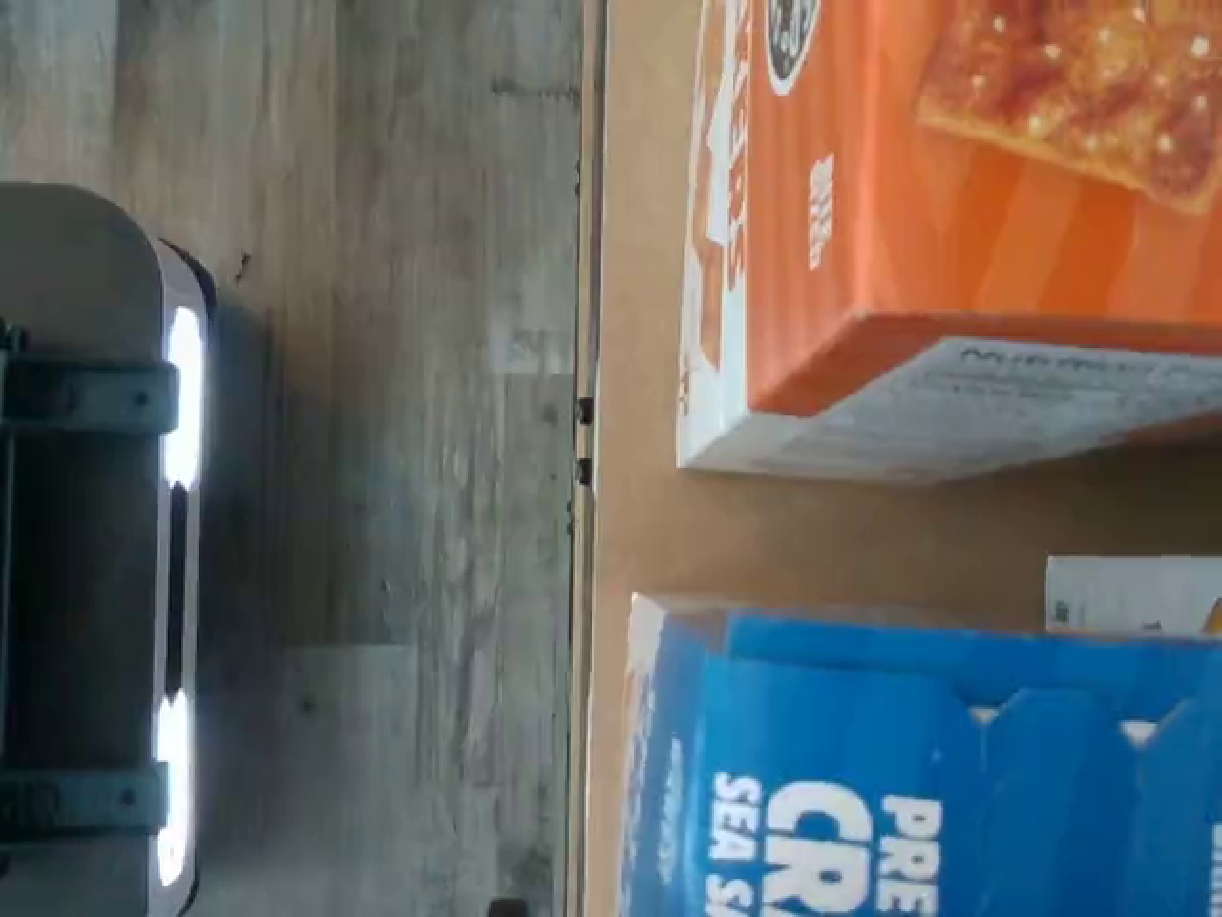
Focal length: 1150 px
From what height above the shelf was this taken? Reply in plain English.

The camera is 12.9 in above the shelf.

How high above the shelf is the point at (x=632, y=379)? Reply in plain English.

Measured up from the shelf, the point at (x=632, y=379) is at 0.0 in.

